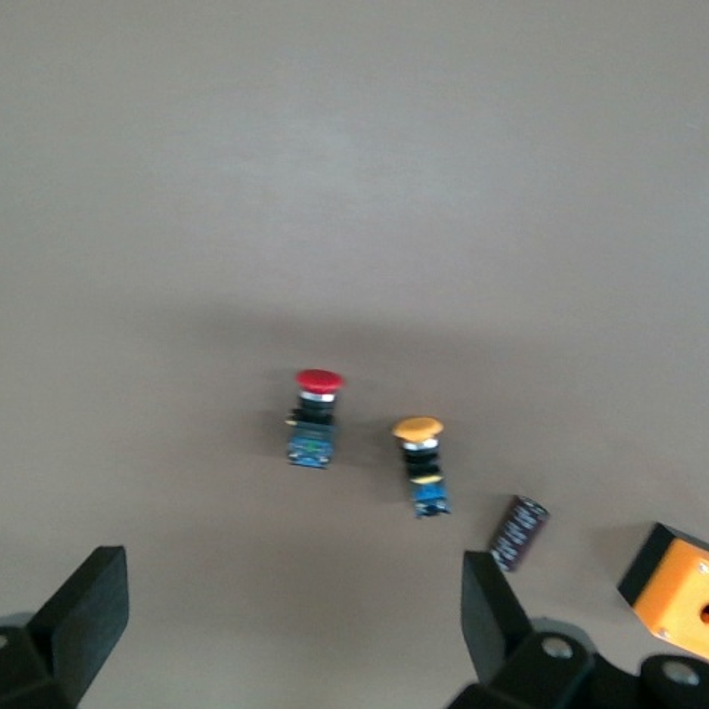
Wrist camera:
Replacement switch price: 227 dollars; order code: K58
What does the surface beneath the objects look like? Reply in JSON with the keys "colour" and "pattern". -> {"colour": "grey", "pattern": "plain"}
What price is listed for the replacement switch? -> 227 dollars
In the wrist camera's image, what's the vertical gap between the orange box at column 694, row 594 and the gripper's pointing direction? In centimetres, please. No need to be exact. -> Jog 17 cm down.
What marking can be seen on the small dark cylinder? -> It has several lines of light-coloured printed text on its side.
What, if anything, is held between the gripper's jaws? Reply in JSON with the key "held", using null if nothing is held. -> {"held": null}
